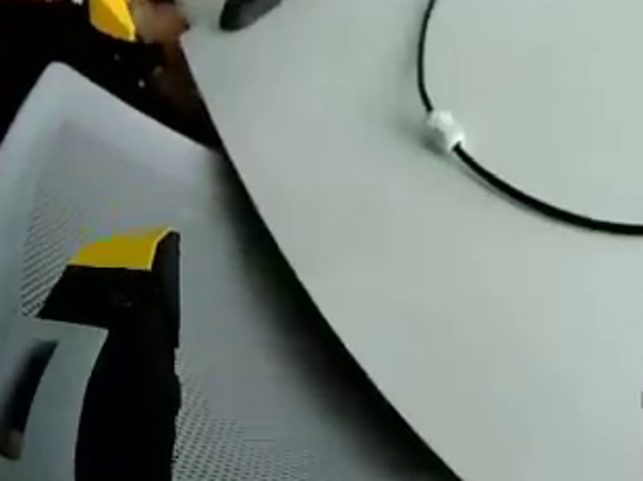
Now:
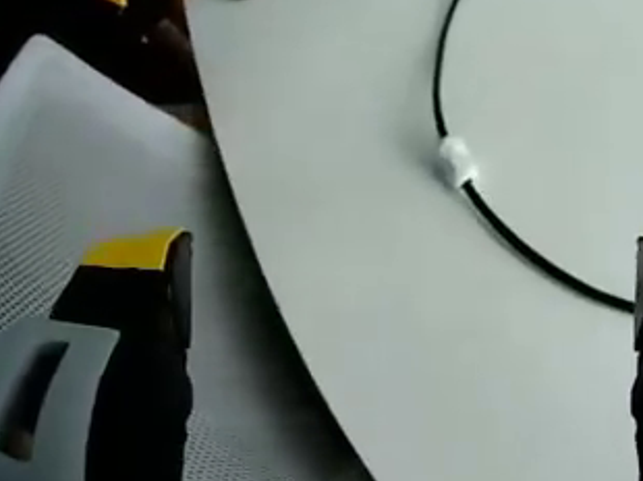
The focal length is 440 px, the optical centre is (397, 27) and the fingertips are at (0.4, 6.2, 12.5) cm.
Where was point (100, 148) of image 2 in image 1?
[123, 162]
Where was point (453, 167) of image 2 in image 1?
[442, 134]
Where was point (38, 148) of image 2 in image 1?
[63, 167]
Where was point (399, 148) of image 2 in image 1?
[393, 129]
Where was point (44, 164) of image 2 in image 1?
[71, 181]
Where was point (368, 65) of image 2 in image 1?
[357, 68]
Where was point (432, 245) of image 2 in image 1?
[432, 203]
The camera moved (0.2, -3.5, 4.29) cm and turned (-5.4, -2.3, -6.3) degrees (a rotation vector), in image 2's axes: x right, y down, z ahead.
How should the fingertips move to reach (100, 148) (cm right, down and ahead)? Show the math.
Match in image 1: (123, 162)
Lens distortion: too large to triangulate
Depth by eye: about 26.5 cm
Right of the camera: about -22.2 cm
Down from the camera: about 9.0 cm
Offset = (right, down, depth) - fingertips = (-22.2, 9.0, 26.5) - (0.4, 6.2, 12.5) = (-22.6, 2.8, 14.0) cm
Between the fingers? no
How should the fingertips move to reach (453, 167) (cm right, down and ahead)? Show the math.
Match in image 1: (442, 134)
Lens distortion: small
With the camera's turn undone = (442, 134) rotated by (5.4, 2.3, 6.3) degrees = (449, 97)
Shift in y = 97 - 167 = -70 px
Pixels from centre = 97 - 27 = 70 px
Depth = (focal length * move down - pixels from centre * move ahead) / shift = (440 * (-3.5) - 70 * 4.29) / (-70) = (-1540 - 300.3) / (-70) = -1840.3 / (-70) = 26.3 cm
Right of the camera: about 3.4 cm
Down from the camera: about 8.7 cm
Offset = (right, down, depth) - fingertips = (3.4, 8.7, 26.3) - (0.4, 6.2, 12.5) = (3.0, 2.5, 13.8) cm
Between the fingers? no
